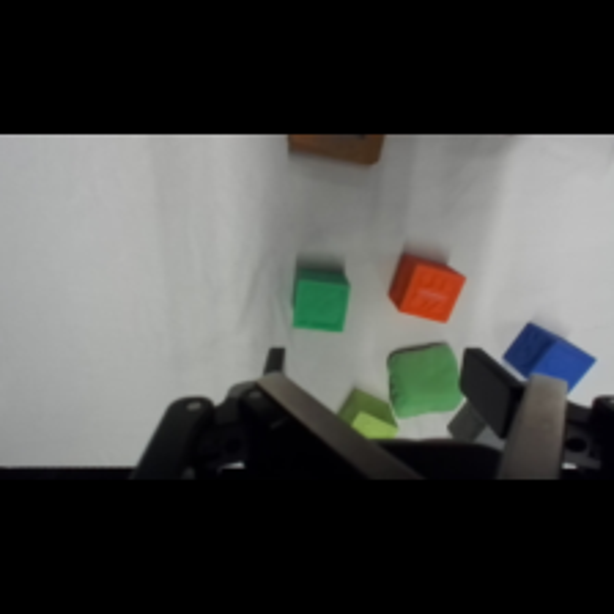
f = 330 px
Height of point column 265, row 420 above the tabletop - 306 mm
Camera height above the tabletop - 384 mm
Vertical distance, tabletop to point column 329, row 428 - 315 mm
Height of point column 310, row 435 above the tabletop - 316 mm
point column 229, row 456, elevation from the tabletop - 302 mm
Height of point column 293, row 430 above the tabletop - 311 mm
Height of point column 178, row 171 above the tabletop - 0 mm
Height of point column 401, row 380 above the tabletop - 34 mm
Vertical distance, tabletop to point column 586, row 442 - 302 mm
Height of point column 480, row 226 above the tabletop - 0 mm
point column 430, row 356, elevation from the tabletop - 18 mm
